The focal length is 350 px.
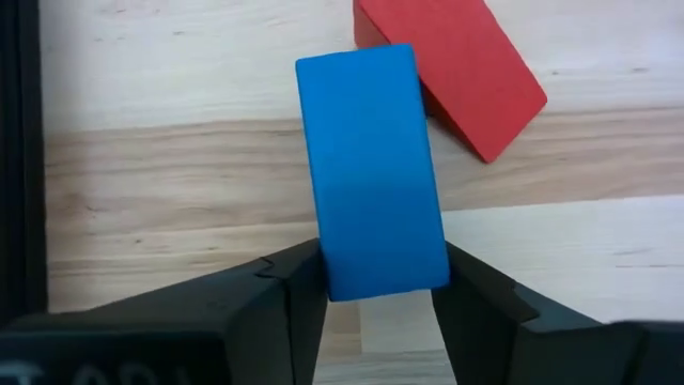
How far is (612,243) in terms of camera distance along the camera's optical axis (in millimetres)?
114

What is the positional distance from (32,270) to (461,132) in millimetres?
150

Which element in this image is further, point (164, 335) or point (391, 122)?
point (391, 122)

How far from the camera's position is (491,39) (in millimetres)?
99

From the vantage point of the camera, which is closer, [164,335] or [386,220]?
[164,335]

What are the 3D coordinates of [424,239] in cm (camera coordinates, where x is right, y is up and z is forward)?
(1.9, -1.0, 8.2)

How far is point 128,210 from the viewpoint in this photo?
0.401 feet

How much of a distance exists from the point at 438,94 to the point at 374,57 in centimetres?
2.7

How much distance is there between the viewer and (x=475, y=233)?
11.7 cm

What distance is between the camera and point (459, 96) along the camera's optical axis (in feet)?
0.336

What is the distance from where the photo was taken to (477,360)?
7.2 cm

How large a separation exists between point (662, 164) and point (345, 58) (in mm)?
113

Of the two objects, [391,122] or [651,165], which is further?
[651,165]

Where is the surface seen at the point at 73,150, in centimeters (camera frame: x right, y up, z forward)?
(-9.9, 1.7, 12.4)

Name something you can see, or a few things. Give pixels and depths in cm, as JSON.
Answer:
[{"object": "red wedge", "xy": [454, 74], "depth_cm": 10.0}, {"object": "blue rectangular block", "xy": [368, 170], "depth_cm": 8.3}]

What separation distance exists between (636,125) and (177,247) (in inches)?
6.41

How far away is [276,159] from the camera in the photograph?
12.1cm

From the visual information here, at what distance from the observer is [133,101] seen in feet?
0.407
